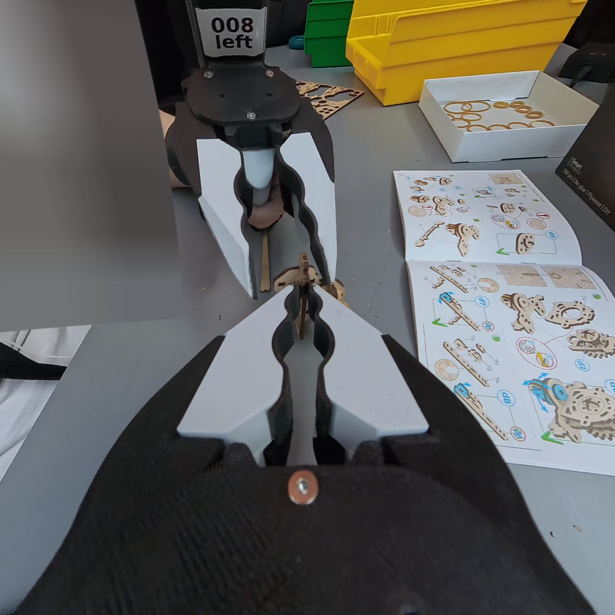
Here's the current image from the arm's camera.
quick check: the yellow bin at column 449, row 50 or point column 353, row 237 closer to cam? Point column 353, row 237
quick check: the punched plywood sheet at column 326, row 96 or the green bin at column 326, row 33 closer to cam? The punched plywood sheet
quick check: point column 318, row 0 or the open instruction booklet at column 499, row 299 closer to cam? The open instruction booklet at column 499, row 299
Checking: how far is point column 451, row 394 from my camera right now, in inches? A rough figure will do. 3 inches
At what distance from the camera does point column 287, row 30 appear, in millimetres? 746 millimetres
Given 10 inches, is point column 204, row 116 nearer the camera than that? Yes
